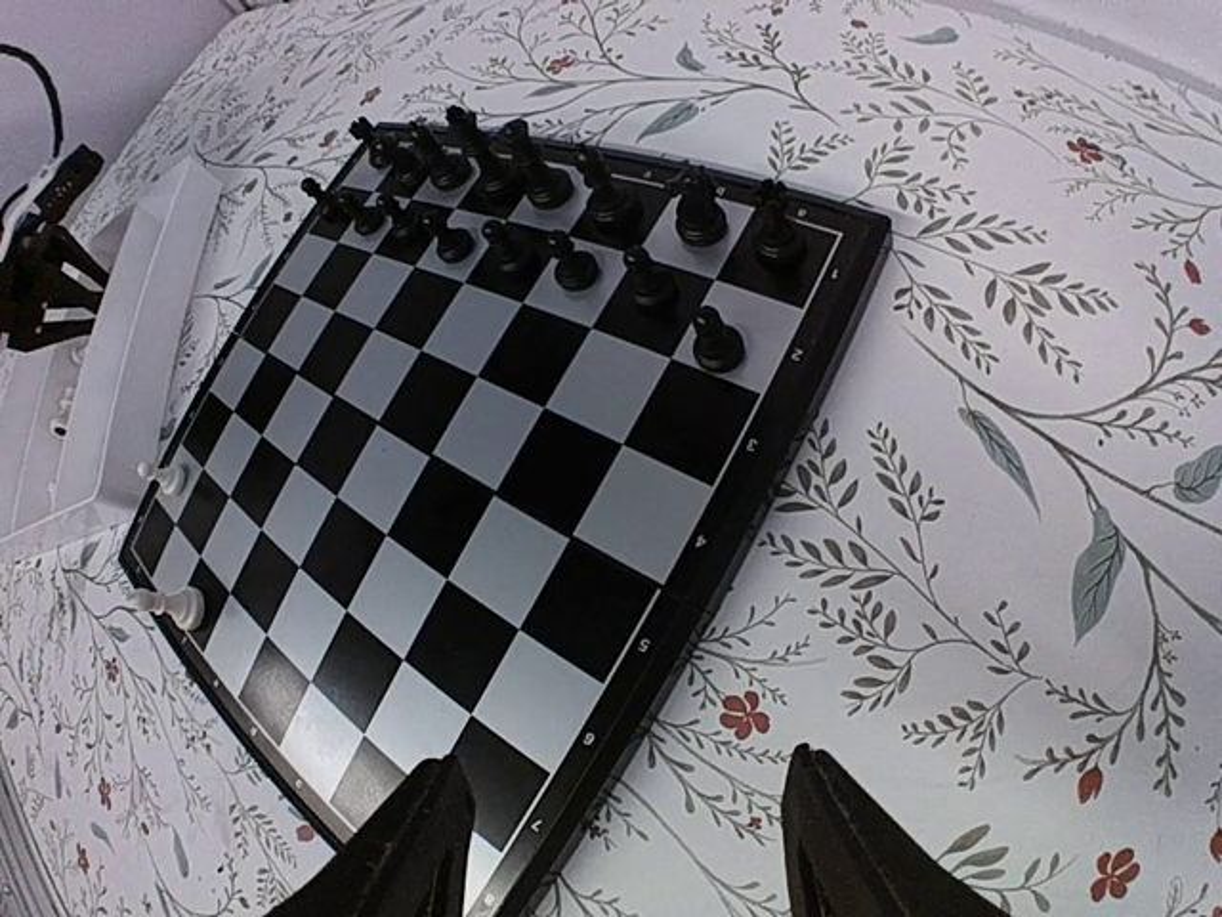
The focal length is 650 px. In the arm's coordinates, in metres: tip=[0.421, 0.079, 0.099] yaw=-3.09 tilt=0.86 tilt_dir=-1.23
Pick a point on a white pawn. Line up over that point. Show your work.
White pawn: at (184, 606)
Where the gripper would land: (721, 742)
Offset right in the picture ≈ -0.218 m
Offset up in the picture ≈ 0.041 m
Picture right, in the arm's axes = (cos(yaw), sin(yaw)) = (cos(-3.09), sin(-3.09)) = (-0.999, -0.052)
Picture up, in the arm's axes = (-sin(yaw), cos(yaw)) = (0.052, -0.999)
Move = offset right × picture right + offset up × picture up = -0.218 × (-0.999, -0.052) + 0.041 × (0.052, -0.999) = (0.220, -0.030) m
Target = tip + move = (0.421, 0.079) + (0.220, -0.030) = (0.641, 0.049) m
Distance to move = √(0.220² + (-0.030)²) = 0.222 m
Lined up before the move (within 0.02 m)? 0.222 ≥ 0.02, so no
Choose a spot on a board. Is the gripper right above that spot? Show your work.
Board: at (464, 516)
Where the gripper would land: (721, 742)
Offset right in the picture ≈ -0.077 m
Offset up in the picture ≈ 0.072 m
Picture right, in the arm's axes = (cos(yaw), sin(yaw)) = (cos(-3.09), sin(-3.09)) = (-0.999, -0.052)
Picture up, in the arm's axes = (-sin(yaw), cos(yaw)) = (0.052, -0.999)
Move = offset right × picture right + offset up × picture up = -0.077 × (-0.999, -0.052) + 0.072 × (0.052, -0.999) = (0.081, -0.068) m
Target = tip + move = (0.421, 0.079) + (0.081, -0.068) = (0.502, 0.011) m
Distance to move = √(0.081² + (-0.068)²) = 0.106 m
Lined up (within 0.02 m)? 0.106 ≥ 0.02, so no
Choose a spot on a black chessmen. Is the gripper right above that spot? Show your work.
Black chessmen: at (548, 186)
Where the gripper would land: (721, 742)
Offset right in the picture ≈ -0.047 m
Offset up in the picture ≈ 0.198 m
Picture right, in the arm's axes = (cos(yaw), sin(yaw)) = (cos(-3.09), sin(-3.09)) = (-0.999, -0.052)
Picture up, in the arm's axes = (-sin(yaw), cos(yaw)) = (0.052, -0.999)
Move = offset right × picture right + offset up × picture up = -0.047 × (-0.999, -0.052) + 0.198 × (0.052, -0.999) = (0.057, -0.195) m
Target = tip + move = (0.421, 0.079) + (0.057, -0.195) = (0.478, -0.116) m
Distance to move = √(0.057² + (-0.195)²) = 0.203 m
Lined up (within 0.02 m)? 0.203 ≥ 0.02, so no
